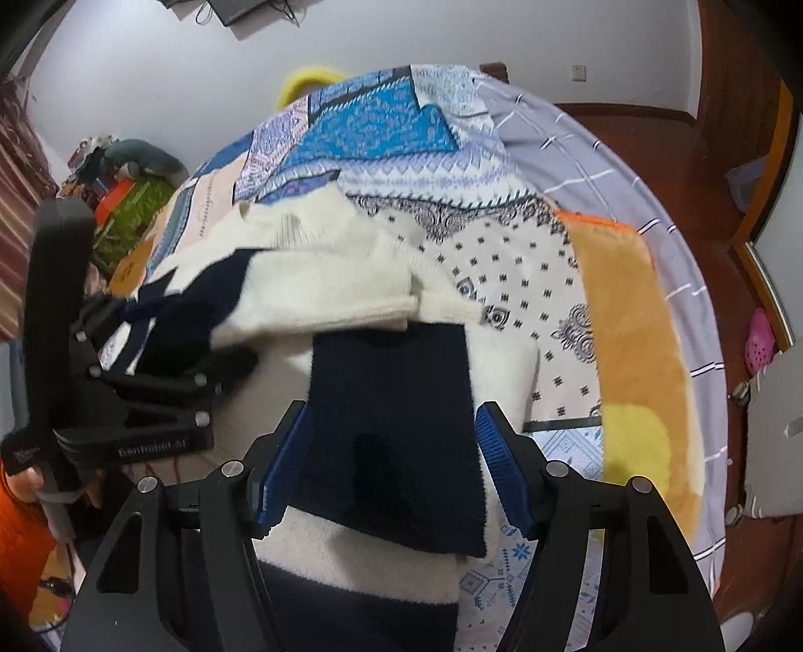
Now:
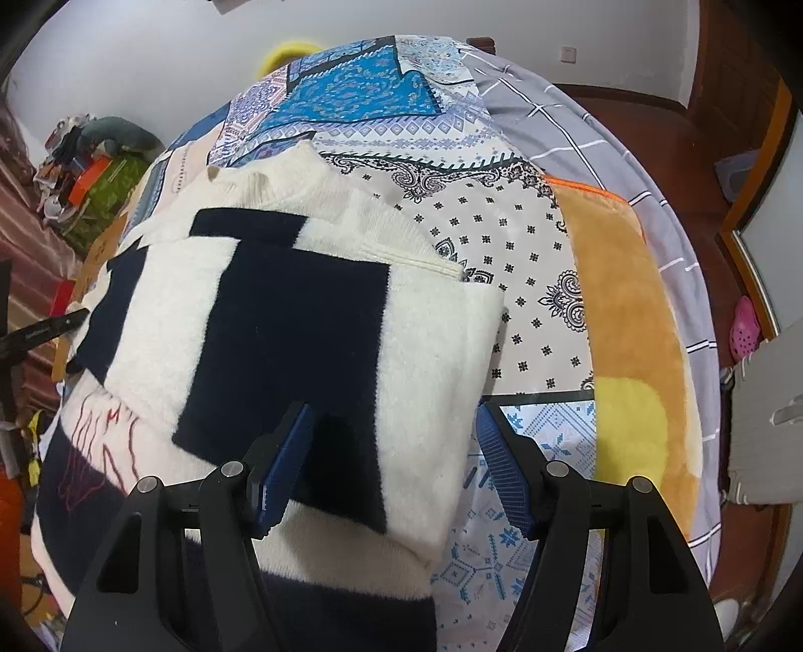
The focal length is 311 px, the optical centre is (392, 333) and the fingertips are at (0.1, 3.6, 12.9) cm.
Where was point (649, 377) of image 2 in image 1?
[653, 402]
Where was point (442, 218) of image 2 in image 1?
[462, 258]
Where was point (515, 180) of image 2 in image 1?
[530, 218]
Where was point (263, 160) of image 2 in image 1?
[293, 200]
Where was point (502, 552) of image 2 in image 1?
[514, 564]
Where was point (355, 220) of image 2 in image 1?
[382, 262]
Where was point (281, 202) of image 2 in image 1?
[313, 244]
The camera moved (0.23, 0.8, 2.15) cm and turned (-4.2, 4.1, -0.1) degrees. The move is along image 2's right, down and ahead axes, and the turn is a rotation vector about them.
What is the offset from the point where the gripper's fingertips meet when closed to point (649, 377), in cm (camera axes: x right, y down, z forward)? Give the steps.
Same point in image 1: (653, 402)
Lens distortion: too large to triangulate
Depth by eye ≈ 15.3 cm
Right of the camera ≈ 17.2 cm
Down from the camera ≈ 3.0 cm
From the fingertips = (right, down, depth) - fingertips = (17.2, 3.0, 15.3) - (0.1, 3.6, 12.9) = (17.1, -0.6, 2.4) cm
Is that point where the fingertips would close? no
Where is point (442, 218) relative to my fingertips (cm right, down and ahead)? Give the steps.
Same point in image 1: (462, 258)
Lens distortion: too large to triangulate
Depth by eye ≈ 22.7 cm
Right of the camera ≈ 3.9 cm
Down from the camera ≈ -8.9 cm
From the fingertips = (right, down, depth) - fingertips = (3.9, -8.9, 22.7) - (0.1, 3.6, 12.9) = (3.8, -12.5, 9.8) cm
Is that point where the fingertips would close? no
